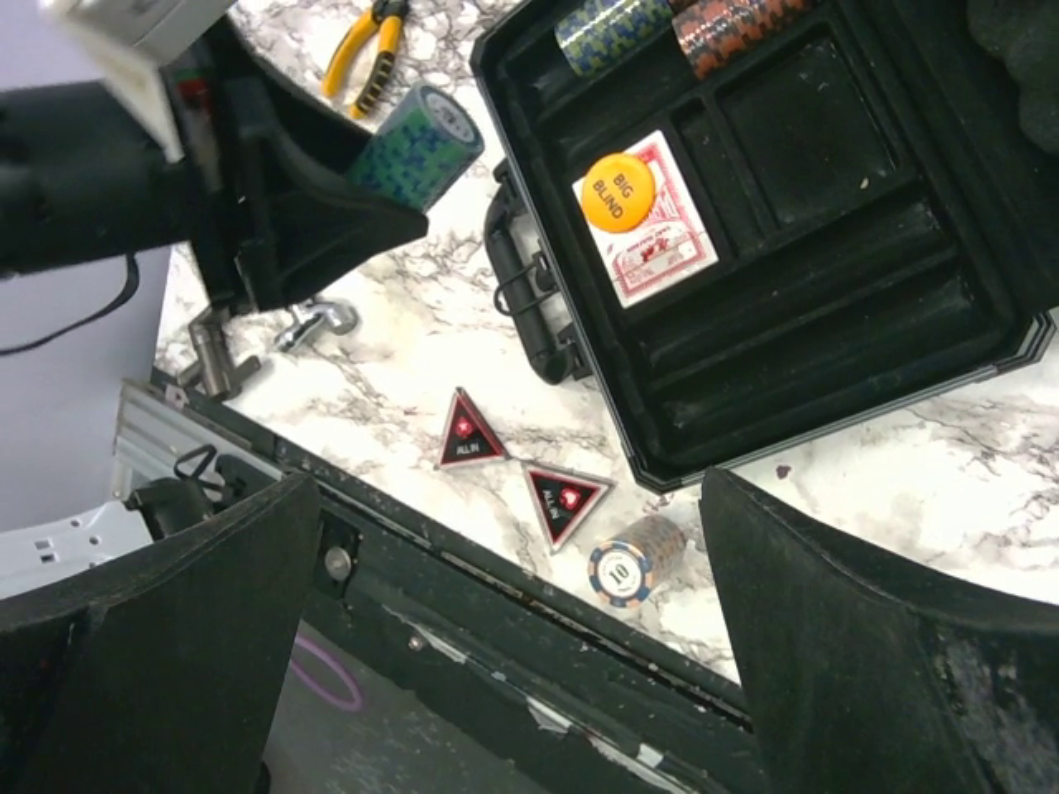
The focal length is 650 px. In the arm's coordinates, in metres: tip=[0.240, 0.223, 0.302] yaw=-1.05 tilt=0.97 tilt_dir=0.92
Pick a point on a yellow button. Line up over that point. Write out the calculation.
Yellow button: at (619, 182)
Going straight down, the gripper lands at: (747, 432)
Offset right in the image ≈ -0.075 m
Offset up in the image ≈ 0.155 m
Image right, in the arm's axes = (cos(yaw), sin(yaw)) = (cos(-1.05), sin(-1.05)) = (0.498, -0.867)
Image up, in the arm's axes = (-sin(yaw), cos(yaw)) = (0.867, 0.498)
Move = offset right × image right + offset up × image up = -0.075 × (0.498, -0.867) + 0.155 × (0.867, 0.498) = (0.097, 0.142) m
New position = tip + move = (0.240, 0.223) + (0.097, 0.142) = (0.337, 0.365) m
Distance to move = √(0.097² + 0.142²) = 0.172 m
Lined up already (within 0.02 m)? 0.172 ≥ 0.02, so no
